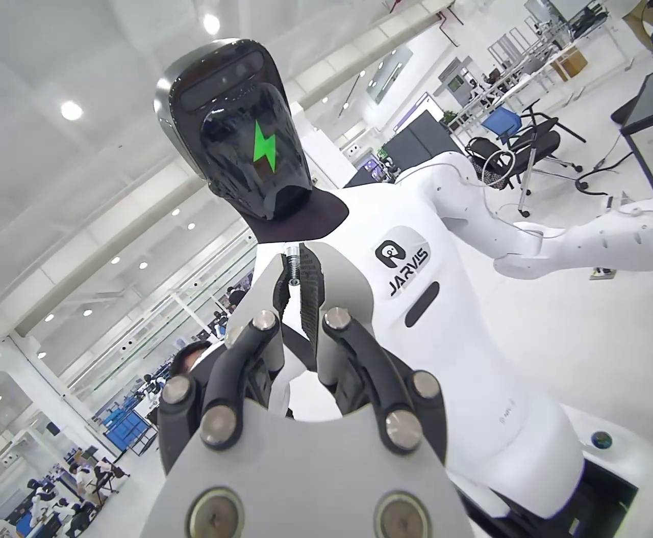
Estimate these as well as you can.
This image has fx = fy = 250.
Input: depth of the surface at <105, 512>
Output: 357 cm.
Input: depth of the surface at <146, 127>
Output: 311 cm.
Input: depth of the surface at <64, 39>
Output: 188 cm.
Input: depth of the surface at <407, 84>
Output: 497 cm.
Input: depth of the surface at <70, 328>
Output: 467 cm.
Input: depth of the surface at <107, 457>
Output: 396 cm.
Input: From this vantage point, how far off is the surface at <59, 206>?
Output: 307 cm.
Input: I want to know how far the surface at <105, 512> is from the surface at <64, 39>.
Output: 637 cm.
